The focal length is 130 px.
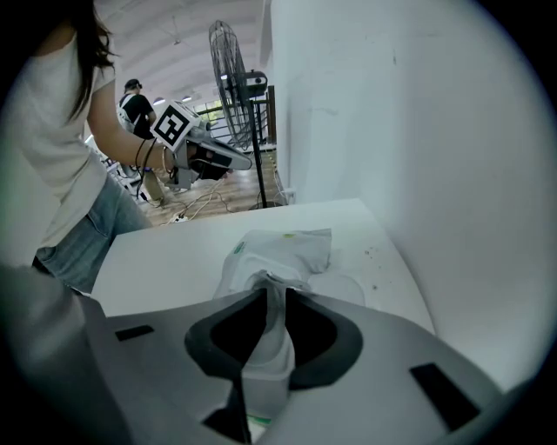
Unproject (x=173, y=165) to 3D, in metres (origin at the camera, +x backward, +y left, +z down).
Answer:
(-0.188, 0.192, -0.109)

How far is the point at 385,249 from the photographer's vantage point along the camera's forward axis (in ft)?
0.526

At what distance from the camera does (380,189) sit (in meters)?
0.183

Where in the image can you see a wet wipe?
(268, 327)

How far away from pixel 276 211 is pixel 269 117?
269.7 centimetres

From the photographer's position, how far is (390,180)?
16.0 cm

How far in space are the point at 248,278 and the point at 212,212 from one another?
1.295m

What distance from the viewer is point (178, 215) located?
1.187m

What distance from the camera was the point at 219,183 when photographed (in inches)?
60.98

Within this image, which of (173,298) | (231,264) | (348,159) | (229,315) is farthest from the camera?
(348,159)

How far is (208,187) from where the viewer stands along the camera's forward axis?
152.2 cm

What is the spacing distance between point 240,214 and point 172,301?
171 mm

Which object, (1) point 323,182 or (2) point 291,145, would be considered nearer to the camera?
(1) point 323,182

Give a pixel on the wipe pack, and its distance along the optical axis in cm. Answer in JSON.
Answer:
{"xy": [286, 247], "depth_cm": 13.5}

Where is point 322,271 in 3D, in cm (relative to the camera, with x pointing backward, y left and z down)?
(-12.6, -4.4, 4.7)

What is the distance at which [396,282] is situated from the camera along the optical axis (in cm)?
12.7

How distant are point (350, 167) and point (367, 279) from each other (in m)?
0.232

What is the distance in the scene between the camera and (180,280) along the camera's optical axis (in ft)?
0.508

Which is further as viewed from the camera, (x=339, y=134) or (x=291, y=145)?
(x=291, y=145)
